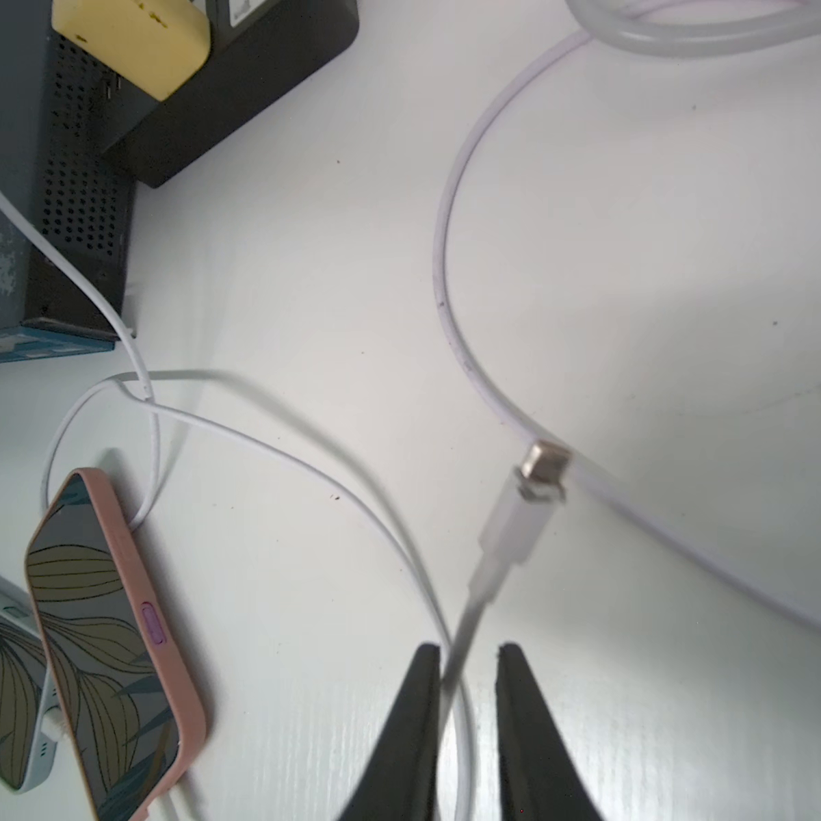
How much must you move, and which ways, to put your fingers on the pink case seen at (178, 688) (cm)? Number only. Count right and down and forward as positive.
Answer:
(-12.2, +9.9, +6.0)
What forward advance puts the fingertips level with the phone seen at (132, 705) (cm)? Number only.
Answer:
6.1
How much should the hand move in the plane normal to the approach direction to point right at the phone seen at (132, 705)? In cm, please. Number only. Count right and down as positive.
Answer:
(-14.7, +11.2)
